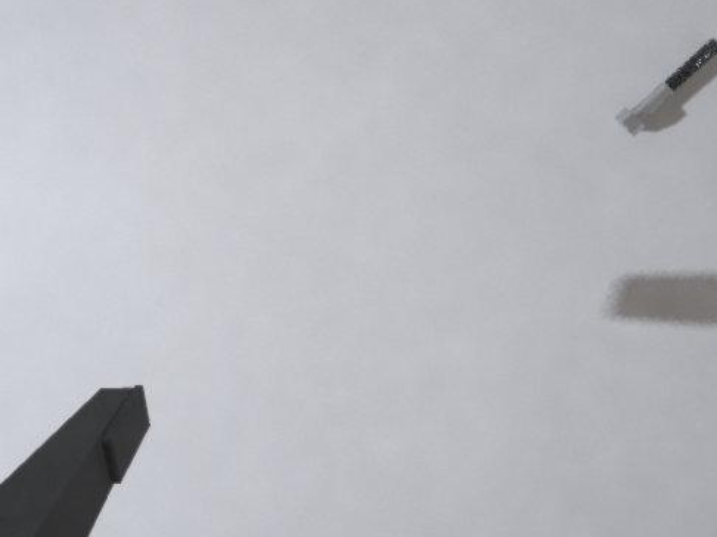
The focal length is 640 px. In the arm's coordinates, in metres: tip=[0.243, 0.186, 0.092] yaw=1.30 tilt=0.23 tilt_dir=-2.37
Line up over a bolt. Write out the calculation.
Bolt: pixel (667, 89)
Where the gripper would land: (456, 321)
Gap right in the image ≈ 0.038 m
Gap up in the image ≈ 0.050 m
Image right, in the arm's axes = (cos(yaw), sin(yaw)) = (cos(1.30), sin(1.30)) = (0.267, 0.964)
Image up, in the arm's axes = (-sin(yaw), cos(yaw)) = (-0.964, 0.267)
Move = gap right × image right + gap up × image up = 0.038 × (0.267, 0.964) + 0.050 × (-0.964, 0.267) = (-0.038, 0.050) m
Goal = tip + move = (0.243, 0.186) + (-0.038, 0.050) = (0.205, 0.236) m
Distance to move = √((-0.038)² + 0.050²) = 0.063 m
Lined up before the move (within 0.02 m)? 0.063 ≥ 0.02, so no
